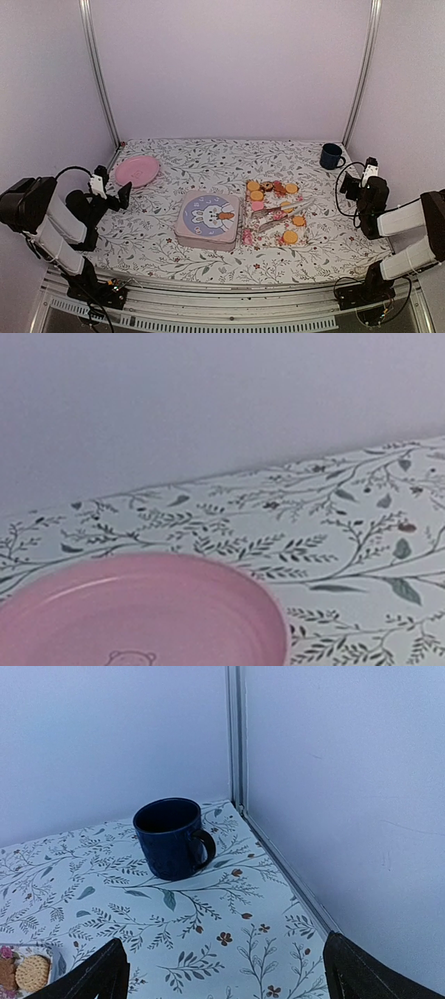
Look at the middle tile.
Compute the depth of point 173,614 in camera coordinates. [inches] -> around 13.6 in
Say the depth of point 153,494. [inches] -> around 21.0 in
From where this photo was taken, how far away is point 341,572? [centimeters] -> around 38.2 cm
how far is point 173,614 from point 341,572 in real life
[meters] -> around 0.128 m
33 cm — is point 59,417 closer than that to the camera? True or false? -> false
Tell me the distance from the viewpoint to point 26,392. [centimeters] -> around 47.6 cm
